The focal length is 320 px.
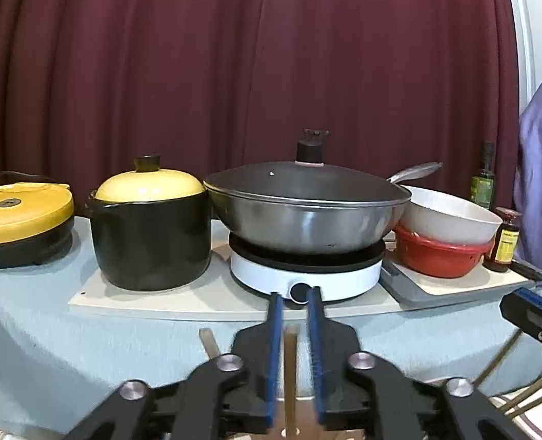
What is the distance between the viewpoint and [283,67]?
0.747 meters

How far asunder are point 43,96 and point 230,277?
788mm

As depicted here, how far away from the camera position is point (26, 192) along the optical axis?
0.536 metres

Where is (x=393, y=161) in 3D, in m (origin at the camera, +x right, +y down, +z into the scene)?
(0.356, -0.173, 0.859)

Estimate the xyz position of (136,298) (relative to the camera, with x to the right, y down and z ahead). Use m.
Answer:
(-0.207, 0.118, 0.439)

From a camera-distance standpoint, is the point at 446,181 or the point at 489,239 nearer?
the point at 489,239

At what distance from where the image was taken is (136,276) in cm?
45.0

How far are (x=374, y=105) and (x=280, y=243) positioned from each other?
0.599 meters

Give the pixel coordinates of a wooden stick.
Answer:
(290, 370)

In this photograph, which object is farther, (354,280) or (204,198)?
(204,198)

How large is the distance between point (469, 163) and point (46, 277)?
1.065 metres

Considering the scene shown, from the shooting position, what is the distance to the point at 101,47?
68.9 centimetres

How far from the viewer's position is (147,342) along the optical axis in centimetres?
37.1

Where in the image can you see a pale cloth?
[8,329]

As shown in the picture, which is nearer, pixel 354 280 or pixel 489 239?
pixel 354 280

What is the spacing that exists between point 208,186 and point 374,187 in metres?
0.236

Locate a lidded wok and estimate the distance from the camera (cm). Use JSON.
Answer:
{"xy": [305, 206], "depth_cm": 36.6}

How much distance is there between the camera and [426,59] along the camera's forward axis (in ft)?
2.541

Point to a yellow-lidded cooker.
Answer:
(11, 221)

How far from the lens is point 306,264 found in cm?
40.9

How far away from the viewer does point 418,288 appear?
46.8 centimetres
